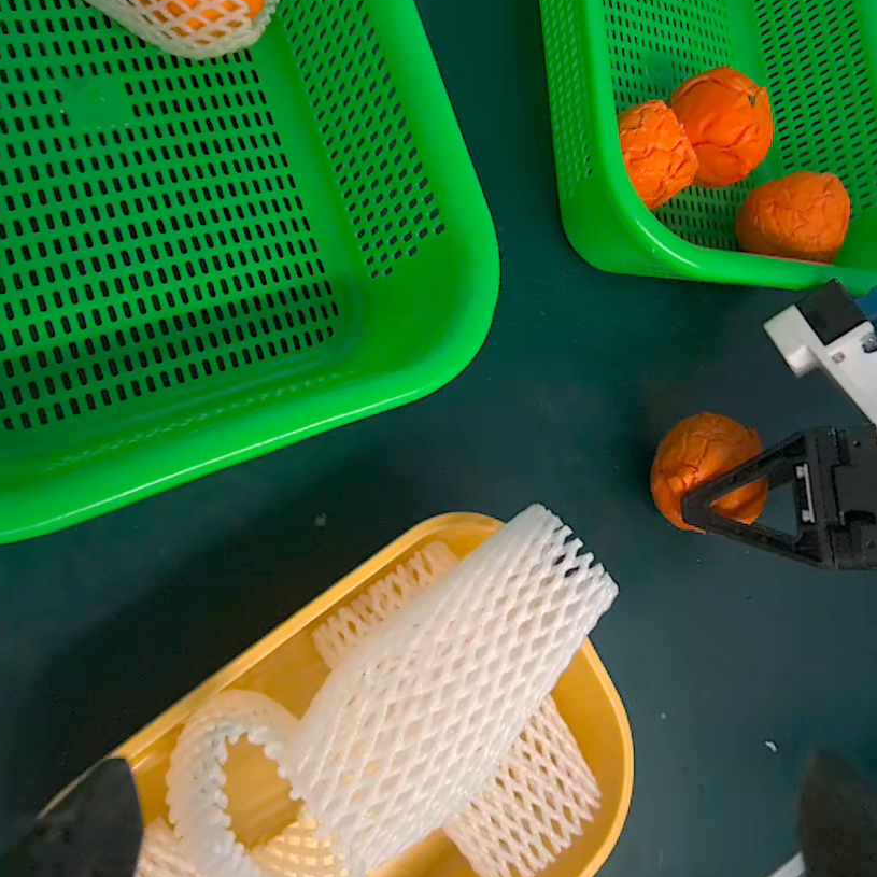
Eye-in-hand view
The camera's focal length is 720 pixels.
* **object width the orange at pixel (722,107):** 0.05 metres
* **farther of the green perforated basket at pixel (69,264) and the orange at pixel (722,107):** the orange
